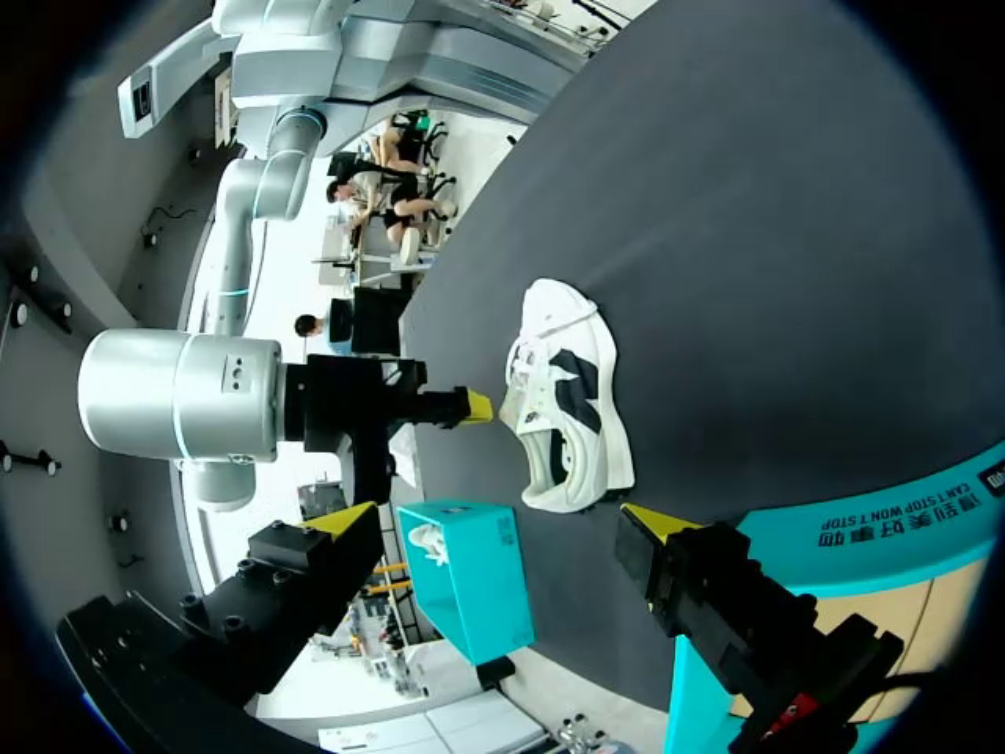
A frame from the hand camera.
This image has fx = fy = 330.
Input: Using a camera-centered coordinate system with x right, y up, z backward, where is the shoebox, in inches?
Output: -1.8, -14.3, -19.2
Input: Roughly where is the shoe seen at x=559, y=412 relative to the camera, in inches? Use x right, y up, z backward for the axes and give x, y, z.
Output: 2.4, -1.1, -13.1
